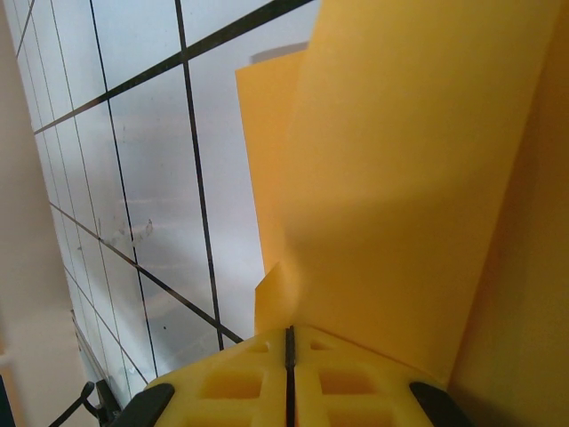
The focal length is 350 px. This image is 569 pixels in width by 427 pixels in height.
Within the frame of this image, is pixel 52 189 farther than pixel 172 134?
Yes

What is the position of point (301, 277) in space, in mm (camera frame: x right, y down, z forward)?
(4, 15, 87)

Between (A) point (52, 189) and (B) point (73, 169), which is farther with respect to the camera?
(A) point (52, 189)

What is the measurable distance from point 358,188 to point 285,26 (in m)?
0.041

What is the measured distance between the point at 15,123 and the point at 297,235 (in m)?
0.600

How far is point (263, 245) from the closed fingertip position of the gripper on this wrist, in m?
0.029

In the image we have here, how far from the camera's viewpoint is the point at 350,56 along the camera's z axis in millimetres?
65

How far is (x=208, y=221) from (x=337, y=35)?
0.264 ft

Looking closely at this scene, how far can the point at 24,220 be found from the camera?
0.535 meters

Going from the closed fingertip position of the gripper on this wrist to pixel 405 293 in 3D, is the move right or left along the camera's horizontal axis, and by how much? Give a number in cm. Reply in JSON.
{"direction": "right", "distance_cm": 2.1}

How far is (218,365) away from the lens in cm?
7.1

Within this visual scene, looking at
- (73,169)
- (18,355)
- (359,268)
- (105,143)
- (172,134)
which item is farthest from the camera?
(18,355)

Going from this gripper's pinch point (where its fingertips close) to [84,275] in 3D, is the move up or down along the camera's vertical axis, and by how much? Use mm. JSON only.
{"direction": "down", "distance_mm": 31}

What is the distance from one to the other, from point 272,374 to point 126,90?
15.4 cm

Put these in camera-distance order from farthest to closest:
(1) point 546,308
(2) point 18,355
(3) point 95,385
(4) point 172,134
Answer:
(2) point 18,355
(3) point 95,385
(4) point 172,134
(1) point 546,308

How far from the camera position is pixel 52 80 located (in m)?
0.307

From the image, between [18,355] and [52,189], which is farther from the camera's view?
[18,355]

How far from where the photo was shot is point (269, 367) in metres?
0.069

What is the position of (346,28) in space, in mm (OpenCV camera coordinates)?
(11, -35, 64)

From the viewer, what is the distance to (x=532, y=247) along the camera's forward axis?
0.050 meters

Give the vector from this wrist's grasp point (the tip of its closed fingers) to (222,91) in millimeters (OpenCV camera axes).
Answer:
(-20, -72, 10)

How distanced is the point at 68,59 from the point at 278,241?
24.5 centimetres

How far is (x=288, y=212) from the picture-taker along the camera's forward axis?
3.41 inches

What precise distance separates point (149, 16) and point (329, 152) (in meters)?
0.104

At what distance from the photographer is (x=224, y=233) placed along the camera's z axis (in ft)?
0.395

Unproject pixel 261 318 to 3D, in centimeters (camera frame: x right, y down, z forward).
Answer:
(-0.7, 3.1, 10.6)

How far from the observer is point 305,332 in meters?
0.084
